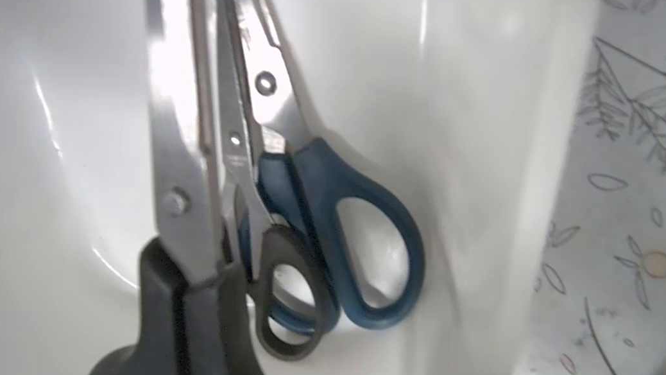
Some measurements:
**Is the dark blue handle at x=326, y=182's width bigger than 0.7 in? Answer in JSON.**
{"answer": true}

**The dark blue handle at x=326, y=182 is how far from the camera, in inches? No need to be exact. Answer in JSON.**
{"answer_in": 5}

